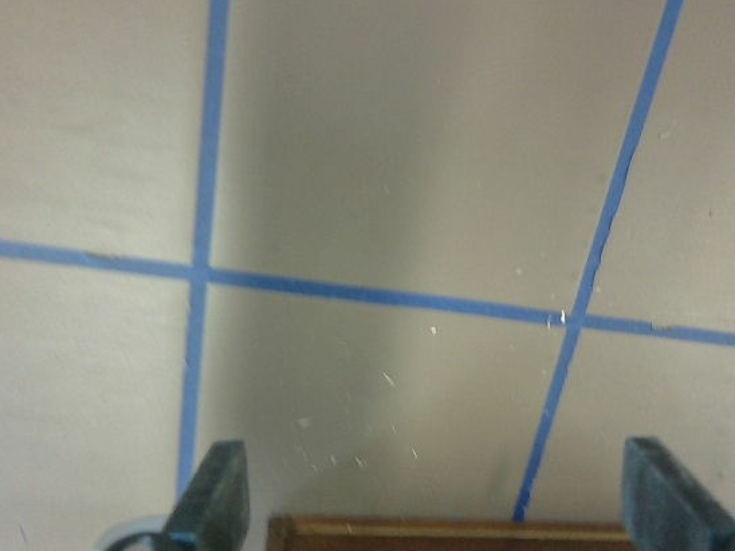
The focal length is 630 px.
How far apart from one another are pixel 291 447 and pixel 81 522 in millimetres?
149

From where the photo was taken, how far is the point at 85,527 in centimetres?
42.1

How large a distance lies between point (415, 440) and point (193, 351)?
0.157 m

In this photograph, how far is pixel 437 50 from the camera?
34.2cm

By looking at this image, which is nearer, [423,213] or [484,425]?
[423,213]

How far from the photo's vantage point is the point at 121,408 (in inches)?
15.55

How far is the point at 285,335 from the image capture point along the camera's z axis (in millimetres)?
389

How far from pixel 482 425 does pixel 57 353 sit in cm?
27.3

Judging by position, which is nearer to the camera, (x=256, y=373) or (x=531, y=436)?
(x=256, y=373)

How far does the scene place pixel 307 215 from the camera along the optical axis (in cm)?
36.6

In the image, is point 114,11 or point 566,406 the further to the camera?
point 566,406

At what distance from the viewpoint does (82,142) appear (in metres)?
0.342

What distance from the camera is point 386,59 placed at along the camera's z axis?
34.2cm

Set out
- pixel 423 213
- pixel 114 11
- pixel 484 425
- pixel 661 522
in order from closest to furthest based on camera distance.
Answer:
pixel 661 522 < pixel 114 11 < pixel 423 213 < pixel 484 425

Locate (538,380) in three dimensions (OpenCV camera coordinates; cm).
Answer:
(11.5, 7.0, 41.6)

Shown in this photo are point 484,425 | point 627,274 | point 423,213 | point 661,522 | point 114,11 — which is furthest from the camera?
point 484,425

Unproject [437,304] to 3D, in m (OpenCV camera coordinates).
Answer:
(0.044, 0.019, 0.392)

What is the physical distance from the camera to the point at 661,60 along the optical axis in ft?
1.161

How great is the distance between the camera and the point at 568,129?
363 mm

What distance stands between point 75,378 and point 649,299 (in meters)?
0.366

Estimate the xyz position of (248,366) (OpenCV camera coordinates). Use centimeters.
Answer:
(-7.4, 5.7, 39.4)

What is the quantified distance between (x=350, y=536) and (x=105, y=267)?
23.2 cm

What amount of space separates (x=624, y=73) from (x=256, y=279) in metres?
0.243
